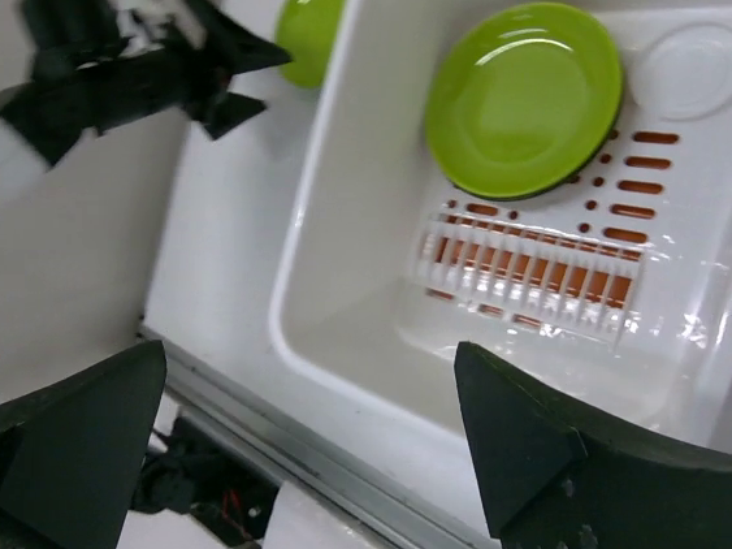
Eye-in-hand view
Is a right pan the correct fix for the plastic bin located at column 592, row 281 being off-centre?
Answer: yes
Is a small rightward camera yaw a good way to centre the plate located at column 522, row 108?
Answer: yes
